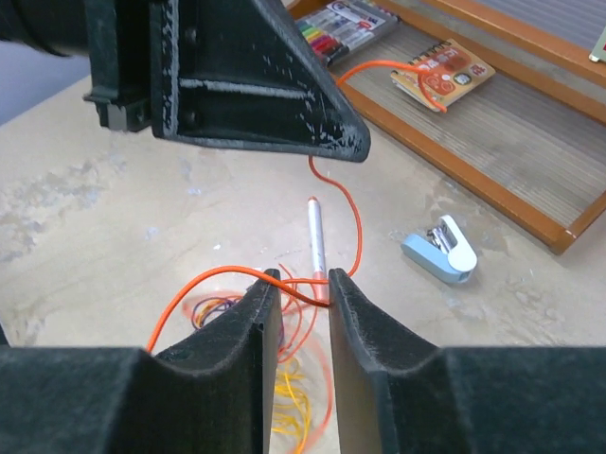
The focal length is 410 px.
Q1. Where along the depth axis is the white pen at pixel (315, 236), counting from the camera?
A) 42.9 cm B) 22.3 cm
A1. A

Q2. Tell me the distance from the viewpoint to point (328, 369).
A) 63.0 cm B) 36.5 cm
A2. B

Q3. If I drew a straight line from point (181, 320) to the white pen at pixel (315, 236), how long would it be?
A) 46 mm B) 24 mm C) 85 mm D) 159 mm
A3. D

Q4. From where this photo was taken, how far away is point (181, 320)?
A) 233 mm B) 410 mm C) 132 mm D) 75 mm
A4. B

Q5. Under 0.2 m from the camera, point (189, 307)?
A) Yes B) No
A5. B

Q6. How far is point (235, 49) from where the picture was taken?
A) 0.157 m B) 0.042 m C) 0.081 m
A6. A

